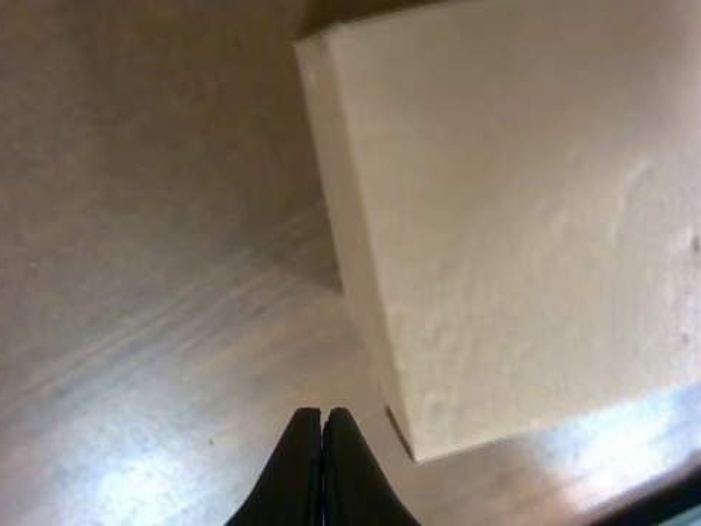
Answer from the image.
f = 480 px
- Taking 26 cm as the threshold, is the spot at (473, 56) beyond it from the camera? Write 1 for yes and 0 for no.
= 0
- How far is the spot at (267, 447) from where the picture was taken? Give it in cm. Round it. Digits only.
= 30
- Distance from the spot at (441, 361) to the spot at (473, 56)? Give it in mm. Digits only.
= 91
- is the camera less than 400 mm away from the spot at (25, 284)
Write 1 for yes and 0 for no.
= 1
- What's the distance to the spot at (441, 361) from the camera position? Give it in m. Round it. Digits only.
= 0.15
